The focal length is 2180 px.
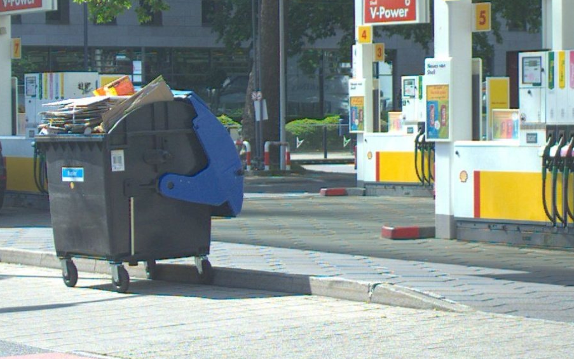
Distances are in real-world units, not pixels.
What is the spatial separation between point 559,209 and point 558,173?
0.35m

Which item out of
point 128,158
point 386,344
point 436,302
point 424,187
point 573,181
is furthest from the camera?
point 424,187

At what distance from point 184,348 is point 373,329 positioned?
1.35 meters

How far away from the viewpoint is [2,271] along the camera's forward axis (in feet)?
62.2

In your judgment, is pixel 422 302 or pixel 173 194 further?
pixel 173 194

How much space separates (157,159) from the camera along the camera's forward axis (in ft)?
54.1

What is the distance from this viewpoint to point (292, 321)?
14.3 metres

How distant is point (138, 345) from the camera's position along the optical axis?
13435 millimetres

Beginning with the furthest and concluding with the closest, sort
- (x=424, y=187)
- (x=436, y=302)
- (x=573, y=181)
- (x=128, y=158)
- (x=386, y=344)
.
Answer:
(x=424, y=187), (x=573, y=181), (x=128, y=158), (x=436, y=302), (x=386, y=344)

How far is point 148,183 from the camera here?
1632 cm

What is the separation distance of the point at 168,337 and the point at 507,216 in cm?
924

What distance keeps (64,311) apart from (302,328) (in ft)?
7.30

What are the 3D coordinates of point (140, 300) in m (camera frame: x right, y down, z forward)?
(-1.08, 0.89, 16.12)

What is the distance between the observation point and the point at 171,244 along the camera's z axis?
16.6 m

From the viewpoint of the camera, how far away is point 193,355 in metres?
12.8

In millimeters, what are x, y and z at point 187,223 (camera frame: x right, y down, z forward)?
(-762, 334, 16696)

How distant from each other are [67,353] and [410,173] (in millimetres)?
22222

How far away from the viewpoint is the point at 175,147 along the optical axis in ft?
54.1

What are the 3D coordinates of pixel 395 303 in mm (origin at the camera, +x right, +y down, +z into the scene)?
(747, 850, 15030)

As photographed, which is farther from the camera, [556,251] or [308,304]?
[556,251]

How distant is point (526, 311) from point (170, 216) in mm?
3074

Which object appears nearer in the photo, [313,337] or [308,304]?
[313,337]

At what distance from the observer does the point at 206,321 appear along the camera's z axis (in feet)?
47.6
